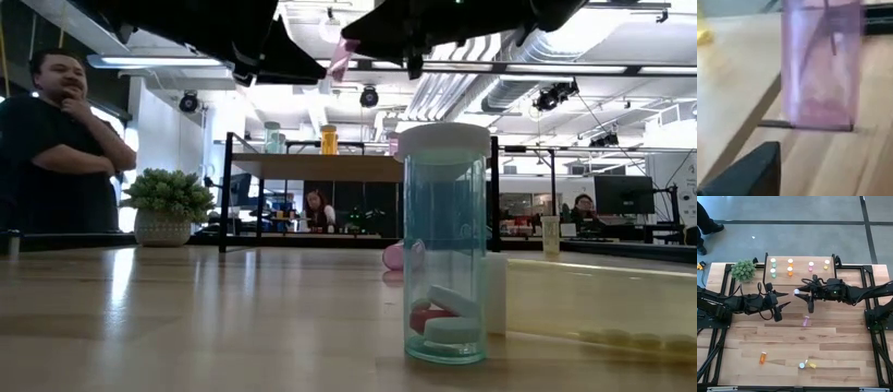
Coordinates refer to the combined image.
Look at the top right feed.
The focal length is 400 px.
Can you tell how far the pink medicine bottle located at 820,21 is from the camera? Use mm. about 121 mm
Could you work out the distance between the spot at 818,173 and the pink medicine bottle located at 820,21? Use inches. about 12.1 in
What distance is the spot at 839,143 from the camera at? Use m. about 0.438 m
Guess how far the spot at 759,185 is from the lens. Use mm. about 79 mm
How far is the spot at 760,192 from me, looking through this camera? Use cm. about 8.0 cm
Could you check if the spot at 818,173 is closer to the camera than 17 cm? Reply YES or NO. NO
